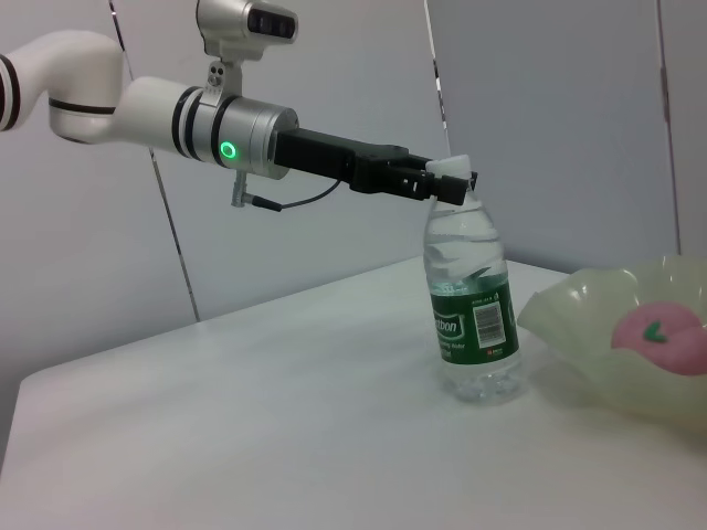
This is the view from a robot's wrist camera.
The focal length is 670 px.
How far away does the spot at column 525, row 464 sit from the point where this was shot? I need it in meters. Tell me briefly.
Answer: Roughly 0.416 m from the viewpoint.
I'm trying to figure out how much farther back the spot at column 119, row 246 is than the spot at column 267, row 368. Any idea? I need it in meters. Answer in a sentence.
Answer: My estimate is 0.173 m.
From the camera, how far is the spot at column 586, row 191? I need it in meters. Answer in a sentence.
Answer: It's roughly 0.727 m from the lens.
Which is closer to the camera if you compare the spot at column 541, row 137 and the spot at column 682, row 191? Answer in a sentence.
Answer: The closer one is the spot at column 682, row 191.
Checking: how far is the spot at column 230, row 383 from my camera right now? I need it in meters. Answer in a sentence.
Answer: The depth is 0.640 m.
